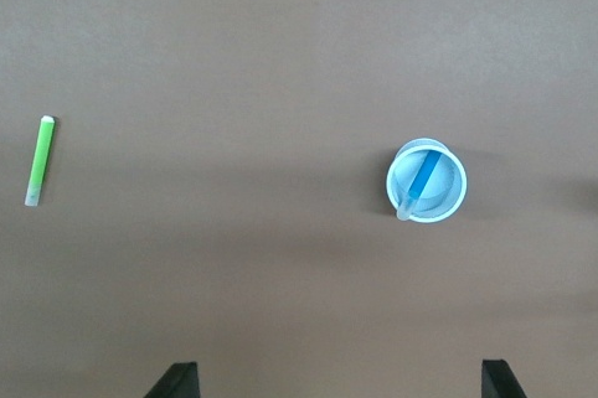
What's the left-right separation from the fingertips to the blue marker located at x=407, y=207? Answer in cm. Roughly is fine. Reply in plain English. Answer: Laterally, the blue marker located at x=407, y=207 lies away from the gripper tips by 6 cm to the right.
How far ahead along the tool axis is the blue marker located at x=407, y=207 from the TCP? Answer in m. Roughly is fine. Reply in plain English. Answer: The axial distance from the jaws to the blue marker located at x=407, y=207 is 0.41 m.
